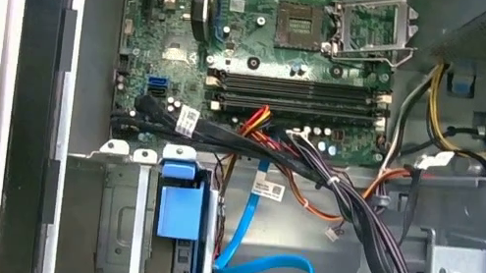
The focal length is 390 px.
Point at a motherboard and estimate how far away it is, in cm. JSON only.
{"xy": [287, 16], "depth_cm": 35.0}
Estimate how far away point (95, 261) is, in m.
0.349
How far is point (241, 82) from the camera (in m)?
0.341
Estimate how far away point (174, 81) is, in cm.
34.7
